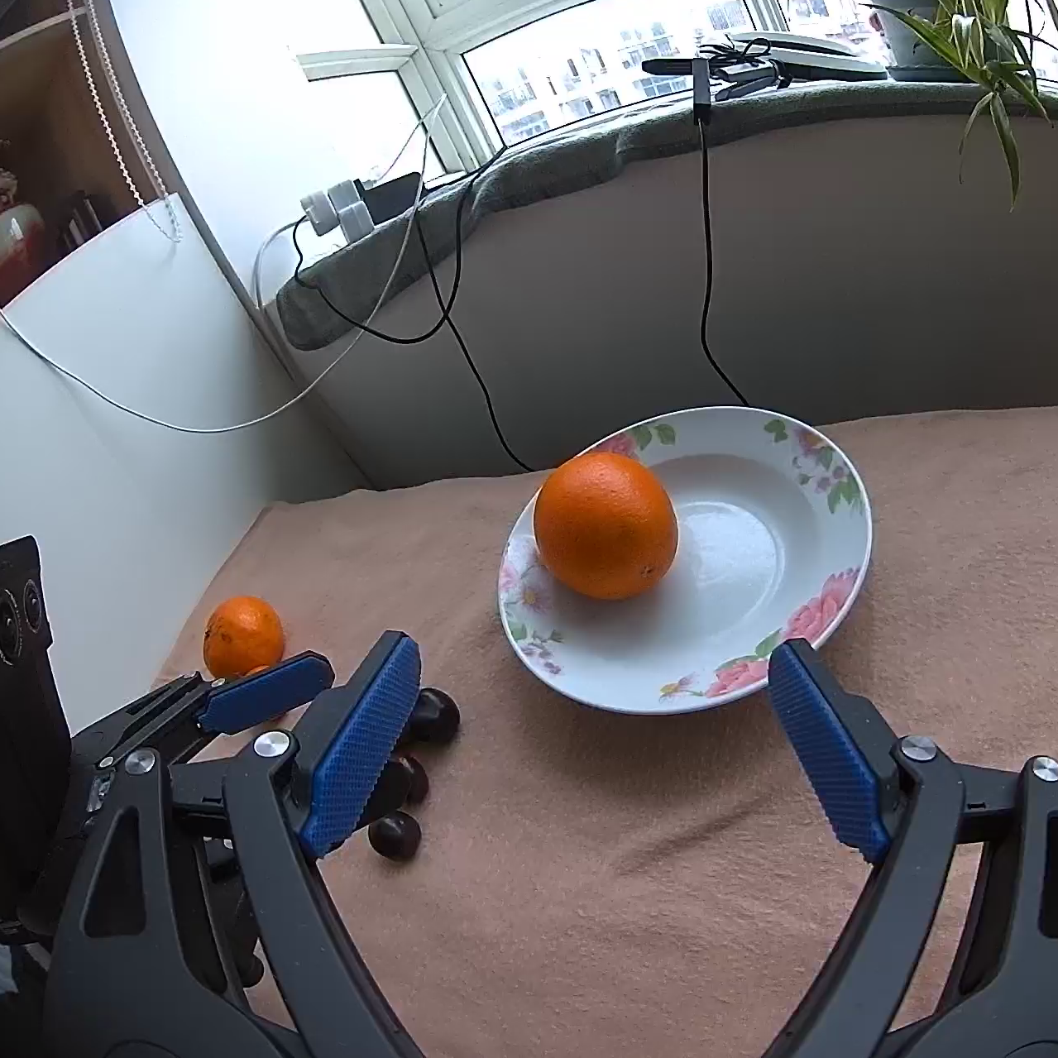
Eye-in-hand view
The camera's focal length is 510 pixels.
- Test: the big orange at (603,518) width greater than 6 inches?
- No
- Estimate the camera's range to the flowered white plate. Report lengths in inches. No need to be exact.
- The image puts the flowered white plate at a depth of 10 inches.
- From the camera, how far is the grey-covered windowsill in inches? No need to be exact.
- Measured from the camera, the grey-covered windowsill is 12 inches away.
